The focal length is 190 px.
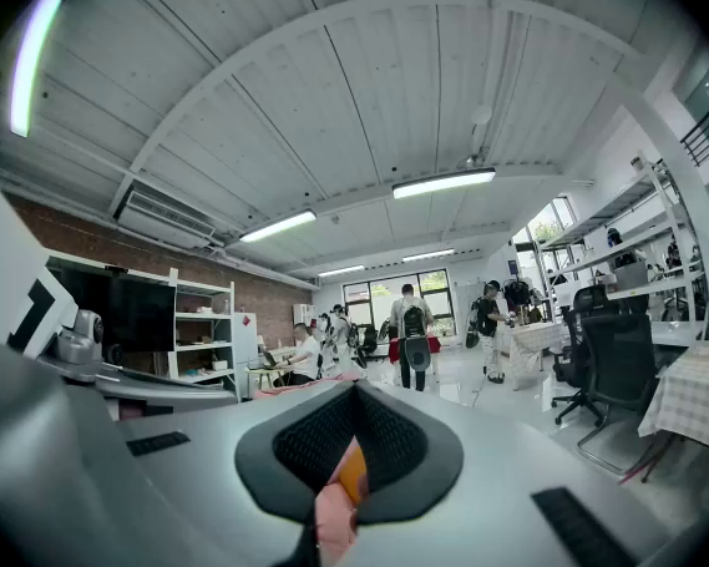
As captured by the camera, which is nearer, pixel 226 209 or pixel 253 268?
pixel 226 209

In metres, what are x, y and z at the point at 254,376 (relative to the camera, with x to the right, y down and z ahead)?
(-1.584, 1.473, 2.600)

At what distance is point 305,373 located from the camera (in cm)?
227.5

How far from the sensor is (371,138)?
159.1 centimetres

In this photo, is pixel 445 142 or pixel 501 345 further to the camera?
pixel 501 345

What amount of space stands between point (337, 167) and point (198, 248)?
2.603m

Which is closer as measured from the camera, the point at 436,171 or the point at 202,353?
the point at 436,171

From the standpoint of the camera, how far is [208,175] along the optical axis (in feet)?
5.365

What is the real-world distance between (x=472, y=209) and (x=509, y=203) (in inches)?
27.58

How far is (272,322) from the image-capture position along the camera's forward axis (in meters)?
4.307

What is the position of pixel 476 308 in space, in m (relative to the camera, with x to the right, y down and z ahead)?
(1.847, 0.370, 2.540)

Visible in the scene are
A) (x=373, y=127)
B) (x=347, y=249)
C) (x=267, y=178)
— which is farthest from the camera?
(x=347, y=249)

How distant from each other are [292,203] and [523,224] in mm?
4619

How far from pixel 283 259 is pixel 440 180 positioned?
3.777 m

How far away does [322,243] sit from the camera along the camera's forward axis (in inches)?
151.36

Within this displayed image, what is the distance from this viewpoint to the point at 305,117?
129.5 cm

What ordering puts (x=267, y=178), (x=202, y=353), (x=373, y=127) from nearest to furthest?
(x=373, y=127), (x=267, y=178), (x=202, y=353)

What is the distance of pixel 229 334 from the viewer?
2572 mm

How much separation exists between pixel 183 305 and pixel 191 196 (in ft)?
5.457

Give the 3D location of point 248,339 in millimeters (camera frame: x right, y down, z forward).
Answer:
(-1803, 945, 2891)

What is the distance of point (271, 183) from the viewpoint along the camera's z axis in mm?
2021

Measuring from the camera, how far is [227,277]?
10.928 ft

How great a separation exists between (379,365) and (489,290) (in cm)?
314.1
